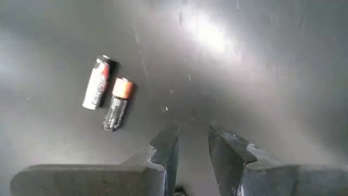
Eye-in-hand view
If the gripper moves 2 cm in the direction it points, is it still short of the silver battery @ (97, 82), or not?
yep
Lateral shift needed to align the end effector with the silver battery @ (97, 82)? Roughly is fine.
left 8 cm
